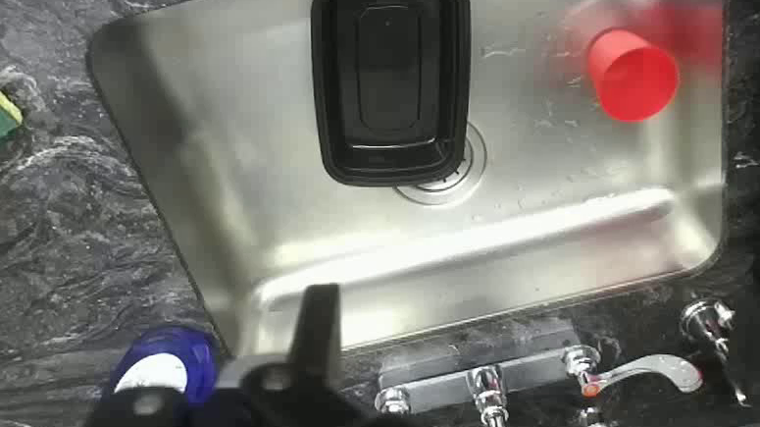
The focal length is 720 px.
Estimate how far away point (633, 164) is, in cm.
83.0
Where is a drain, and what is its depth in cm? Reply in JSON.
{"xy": [444, 190], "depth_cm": 83.6}
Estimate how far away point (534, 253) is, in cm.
85.4
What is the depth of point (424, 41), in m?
0.736
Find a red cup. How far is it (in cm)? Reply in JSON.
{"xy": [632, 68], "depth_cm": 67.3}
